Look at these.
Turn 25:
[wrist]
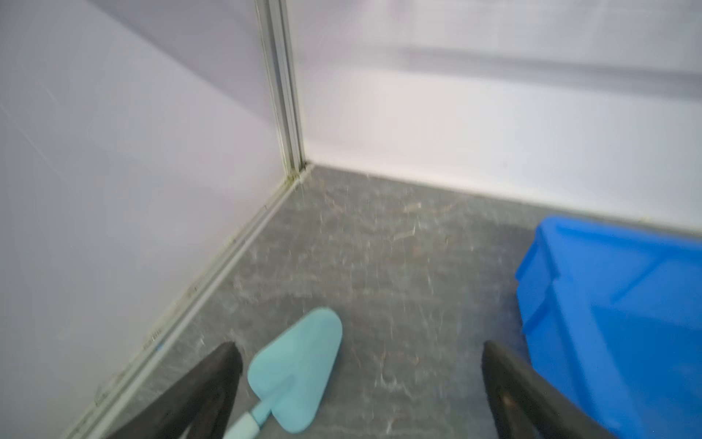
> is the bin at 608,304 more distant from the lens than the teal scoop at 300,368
yes
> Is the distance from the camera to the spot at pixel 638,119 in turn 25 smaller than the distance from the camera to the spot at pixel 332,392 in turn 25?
no
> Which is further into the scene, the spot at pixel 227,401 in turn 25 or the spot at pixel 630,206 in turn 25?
spot at pixel 630,206 in turn 25
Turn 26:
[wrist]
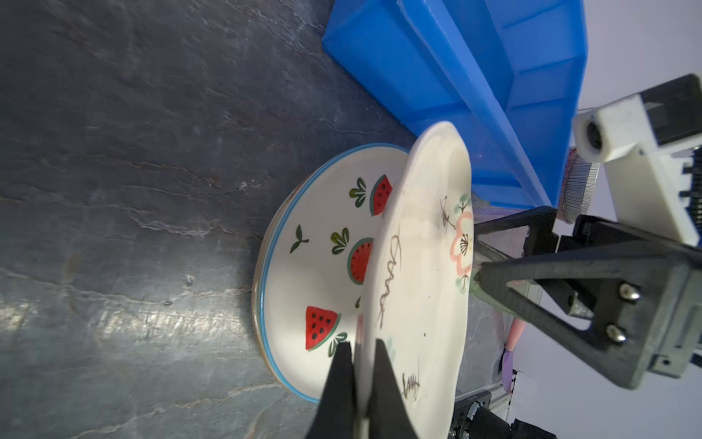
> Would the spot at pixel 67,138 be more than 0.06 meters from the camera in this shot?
yes
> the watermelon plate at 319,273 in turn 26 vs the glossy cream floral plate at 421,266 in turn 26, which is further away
watermelon plate
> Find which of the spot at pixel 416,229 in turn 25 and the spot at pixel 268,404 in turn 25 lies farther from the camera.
spot at pixel 416,229 in turn 25
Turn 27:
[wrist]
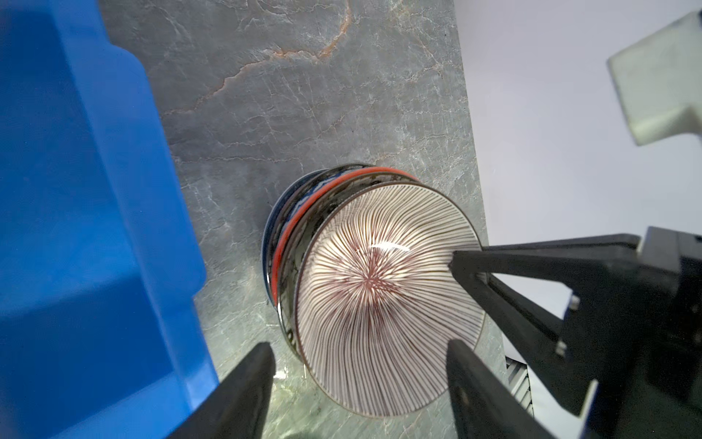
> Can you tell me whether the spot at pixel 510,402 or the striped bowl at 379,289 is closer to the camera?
spot at pixel 510,402
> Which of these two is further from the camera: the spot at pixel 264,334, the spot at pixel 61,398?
spot at pixel 264,334
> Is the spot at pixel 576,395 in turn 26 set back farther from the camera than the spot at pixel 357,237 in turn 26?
yes
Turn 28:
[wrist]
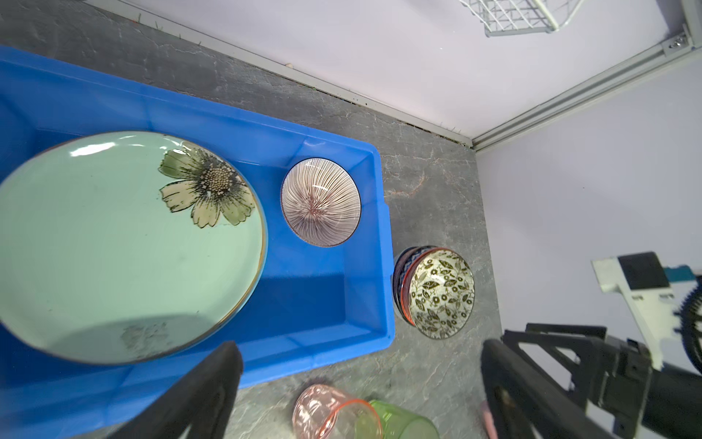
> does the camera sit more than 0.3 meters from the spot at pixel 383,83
yes
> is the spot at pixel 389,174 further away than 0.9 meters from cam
no
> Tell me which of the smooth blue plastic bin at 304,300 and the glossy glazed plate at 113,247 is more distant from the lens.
smooth blue plastic bin
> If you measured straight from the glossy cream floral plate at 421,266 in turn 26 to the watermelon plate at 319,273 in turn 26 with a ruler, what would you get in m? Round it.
0.08
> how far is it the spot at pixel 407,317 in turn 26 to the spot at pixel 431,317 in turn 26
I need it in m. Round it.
0.05
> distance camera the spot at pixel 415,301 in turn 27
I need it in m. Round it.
0.17
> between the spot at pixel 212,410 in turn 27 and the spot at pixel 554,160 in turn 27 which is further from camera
spot at pixel 554,160 in turn 27
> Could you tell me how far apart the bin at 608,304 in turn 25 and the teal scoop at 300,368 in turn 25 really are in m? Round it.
0.33
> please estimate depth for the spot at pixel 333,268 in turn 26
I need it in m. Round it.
0.20
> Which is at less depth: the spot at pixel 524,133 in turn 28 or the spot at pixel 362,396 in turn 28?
spot at pixel 362,396 in turn 28
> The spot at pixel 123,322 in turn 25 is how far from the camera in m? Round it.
0.26
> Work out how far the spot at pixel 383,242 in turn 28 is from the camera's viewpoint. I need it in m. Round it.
0.32
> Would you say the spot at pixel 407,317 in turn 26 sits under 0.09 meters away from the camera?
no
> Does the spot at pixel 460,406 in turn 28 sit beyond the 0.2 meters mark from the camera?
yes
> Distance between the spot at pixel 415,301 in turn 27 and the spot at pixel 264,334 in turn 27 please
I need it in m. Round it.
0.13
